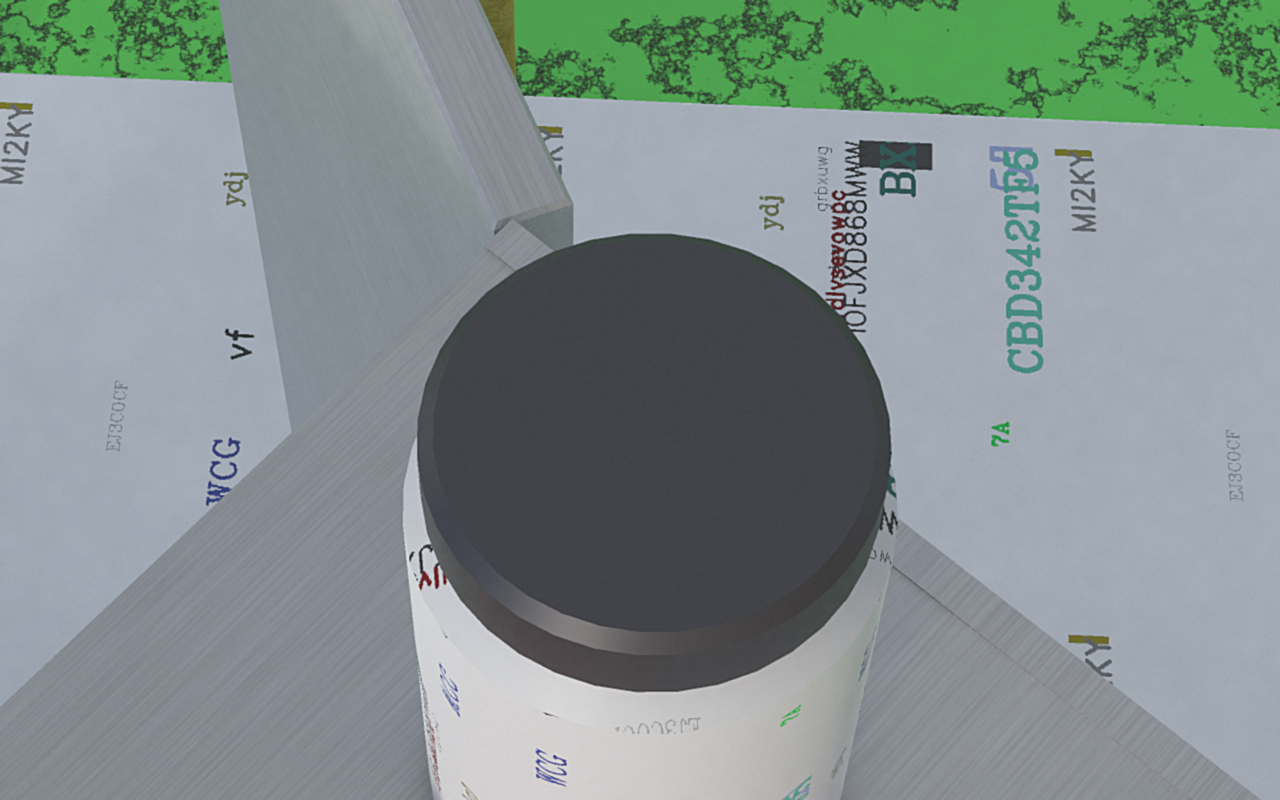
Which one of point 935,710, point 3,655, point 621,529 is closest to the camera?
point 621,529

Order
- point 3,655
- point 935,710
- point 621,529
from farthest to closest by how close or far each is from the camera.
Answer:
point 3,655 → point 935,710 → point 621,529

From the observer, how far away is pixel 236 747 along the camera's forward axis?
464 mm

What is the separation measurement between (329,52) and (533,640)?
0.923ft

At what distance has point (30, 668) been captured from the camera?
1.126 meters

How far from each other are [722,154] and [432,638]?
0.863 m

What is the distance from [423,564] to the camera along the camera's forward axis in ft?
1.240

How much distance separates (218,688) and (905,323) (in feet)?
2.479

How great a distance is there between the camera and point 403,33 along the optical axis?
528 mm

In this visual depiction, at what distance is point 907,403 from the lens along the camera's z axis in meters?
1.185

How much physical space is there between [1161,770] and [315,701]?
0.418ft

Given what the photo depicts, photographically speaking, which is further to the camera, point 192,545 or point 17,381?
point 17,381

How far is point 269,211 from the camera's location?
82.5 centimetres

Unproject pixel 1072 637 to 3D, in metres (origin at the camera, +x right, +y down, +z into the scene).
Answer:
(0.159, 0.087, 1.141)

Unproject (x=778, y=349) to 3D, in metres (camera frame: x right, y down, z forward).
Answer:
(0.017, -0.006, 0.372)

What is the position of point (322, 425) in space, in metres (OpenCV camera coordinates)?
(-0.050, 0.004, 0.489)

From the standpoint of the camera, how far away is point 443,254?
567 millimetres

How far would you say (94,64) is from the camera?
206.9 cm

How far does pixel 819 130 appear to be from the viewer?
124.2 cm

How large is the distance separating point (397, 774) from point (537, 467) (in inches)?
4.41

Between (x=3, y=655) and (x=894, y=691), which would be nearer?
(x=894, y=691)

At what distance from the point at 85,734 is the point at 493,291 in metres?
0.127

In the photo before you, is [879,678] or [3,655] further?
[3,655]
